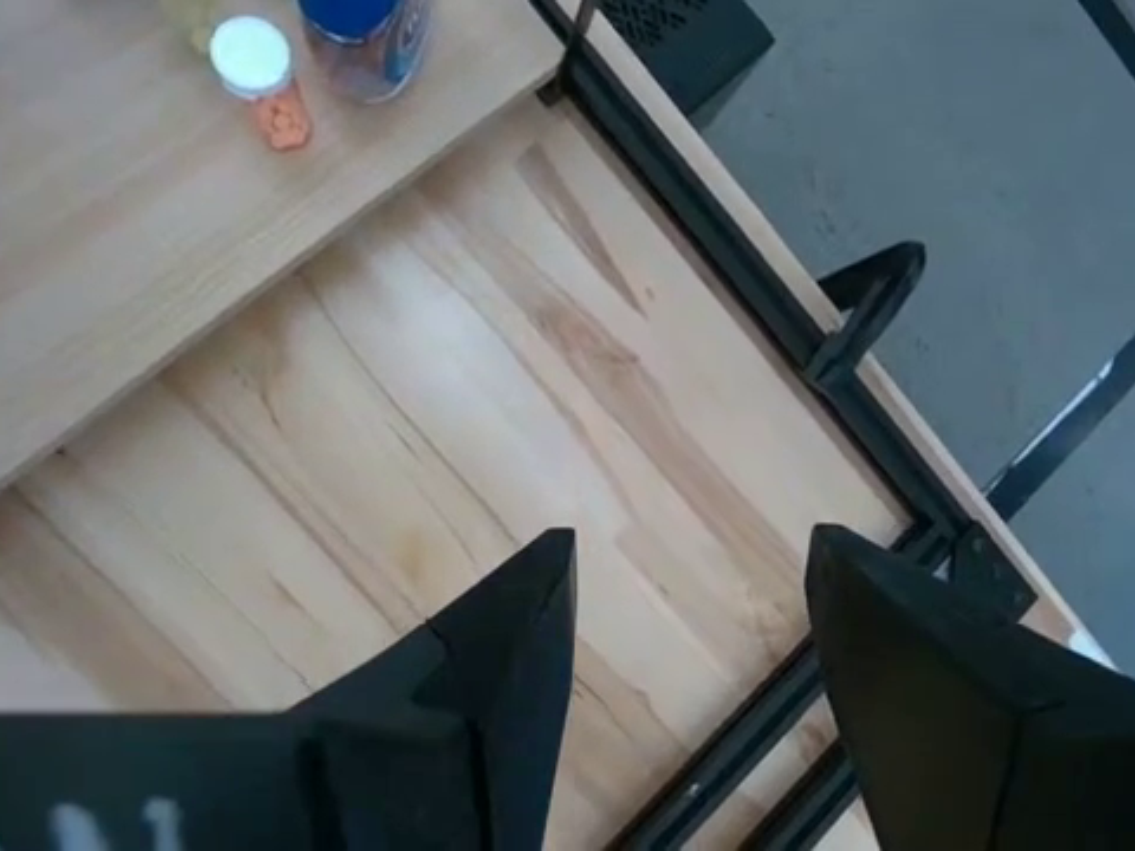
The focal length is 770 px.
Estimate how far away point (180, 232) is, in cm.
32.0
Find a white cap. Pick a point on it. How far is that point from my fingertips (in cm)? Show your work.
Where the fingertips would meet: at (697, 562), depth: about 10.9 cm
White cap: at (247, 48), depth: about 27.1 cm
Forward = object depth - fingertip depth = 27.1 - 10.9 = 16.2 cm
Right of the fingertips: about -14.4 cm
Down from the fingertips: about -15.5 cm
Distance = sqrt(forward^2 + right^2 + down^2) = sqrt(16.2^2 + (-14.4)^2 + (-15.5)^2) = 26.6 cm
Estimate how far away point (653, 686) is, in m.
0.404
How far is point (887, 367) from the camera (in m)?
1.392
